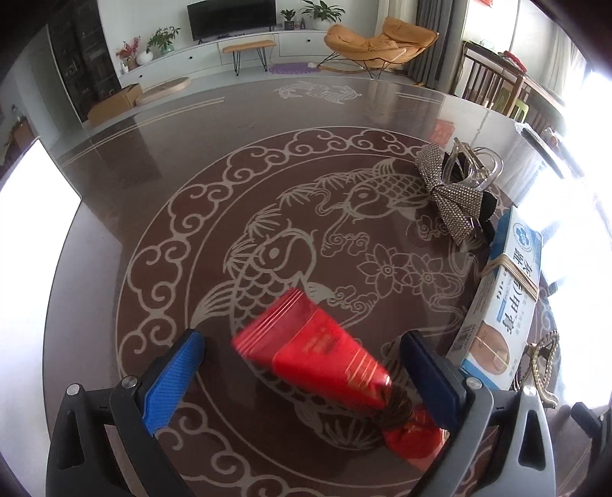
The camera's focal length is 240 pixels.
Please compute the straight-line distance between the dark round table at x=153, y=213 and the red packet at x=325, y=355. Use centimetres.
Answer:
16.1 cm
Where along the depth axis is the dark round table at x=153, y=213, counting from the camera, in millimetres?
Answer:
156 mm
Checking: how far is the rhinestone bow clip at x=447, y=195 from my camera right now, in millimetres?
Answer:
137 mm
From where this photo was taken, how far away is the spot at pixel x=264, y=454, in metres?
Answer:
0.087 m
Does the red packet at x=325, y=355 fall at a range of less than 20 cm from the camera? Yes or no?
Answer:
yes
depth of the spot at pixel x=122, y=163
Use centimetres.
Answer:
19.6 cm
